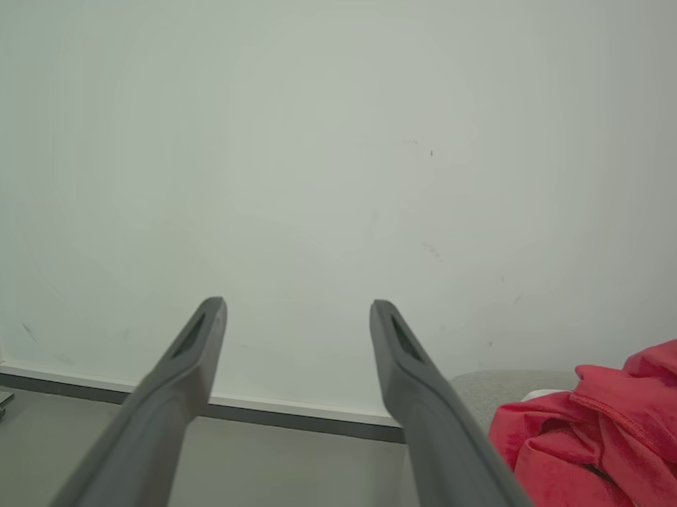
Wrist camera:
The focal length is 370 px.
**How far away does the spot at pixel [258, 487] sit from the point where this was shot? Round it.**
63 cm.

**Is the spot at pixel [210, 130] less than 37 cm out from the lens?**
Nope.

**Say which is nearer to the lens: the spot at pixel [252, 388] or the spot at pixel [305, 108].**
The spot at pixel [305, 108].

